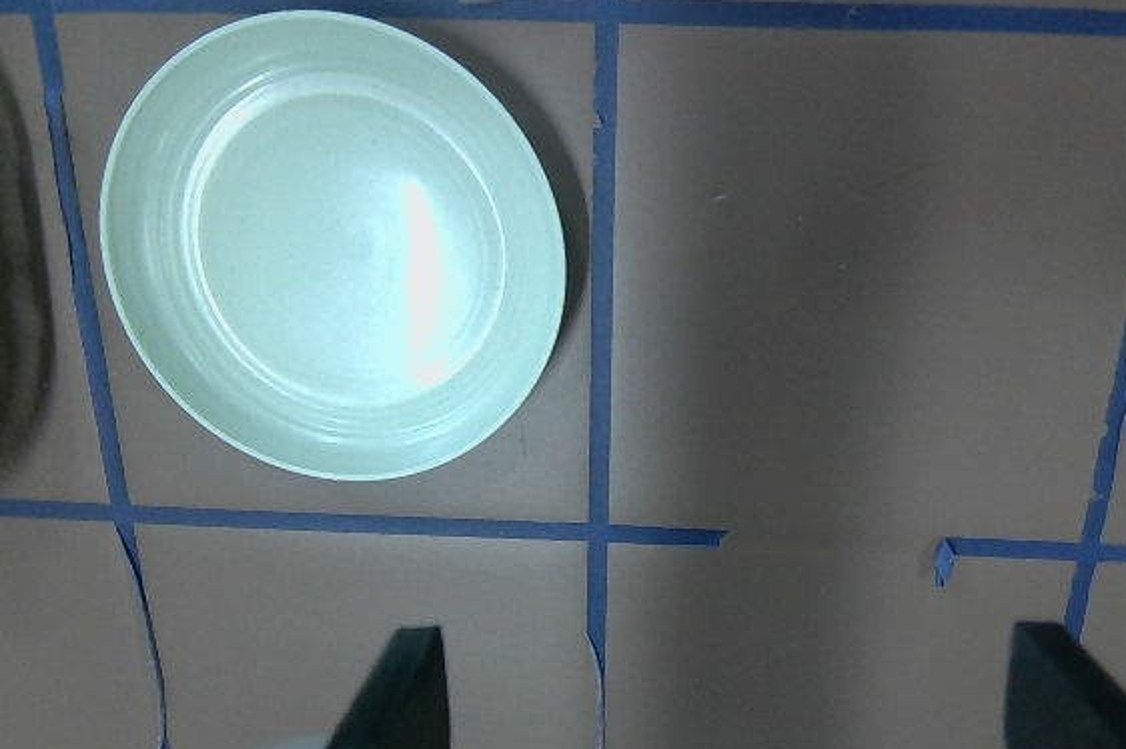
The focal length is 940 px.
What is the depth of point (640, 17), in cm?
38.0
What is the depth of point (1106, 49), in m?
0.38
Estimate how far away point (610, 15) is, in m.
0.38
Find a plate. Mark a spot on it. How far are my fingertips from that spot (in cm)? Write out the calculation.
Where the fingertips would meet: pixel (723, 646), depth ≈ 15.9 cm
Plate: pixel (335, 251), depth ≈ 40.9 cm
Forward = object depth - fingertip depth = 40.9 - 15.9 = 25.0 cm
Right of the fingertips ≈ -15.2 cm
Down from the fingertips ≈ -11.2 cm
Straight-line distance = sqrt(forward^2 + right^2 + down^2) = sqrt(25.0^2 + (-15.2)^2 + (-11.2)^2) = 31.3 cm
